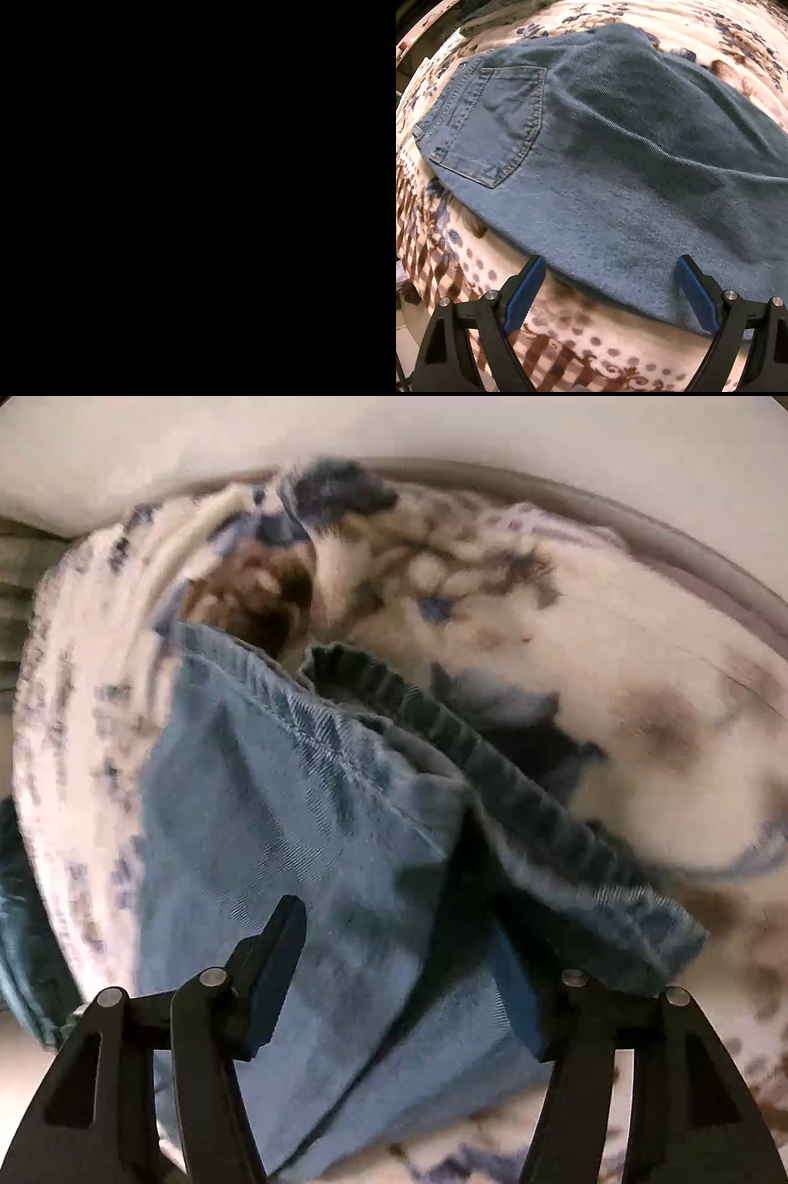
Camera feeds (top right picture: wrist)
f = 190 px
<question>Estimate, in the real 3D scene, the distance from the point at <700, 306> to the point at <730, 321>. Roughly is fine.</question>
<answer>~2 cm</answer>
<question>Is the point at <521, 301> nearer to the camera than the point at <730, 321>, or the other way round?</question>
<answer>the point at <730, 321></answer>
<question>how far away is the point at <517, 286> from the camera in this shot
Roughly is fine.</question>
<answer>~7 cm</answer>
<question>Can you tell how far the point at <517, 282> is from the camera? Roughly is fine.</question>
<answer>~8 cm</answer>
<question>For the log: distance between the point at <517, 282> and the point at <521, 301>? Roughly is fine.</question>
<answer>~1 cm</answer>
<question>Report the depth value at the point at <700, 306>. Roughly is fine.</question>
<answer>~6 cm</answer>
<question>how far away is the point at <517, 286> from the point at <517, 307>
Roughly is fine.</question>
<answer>~1 cm</answer>
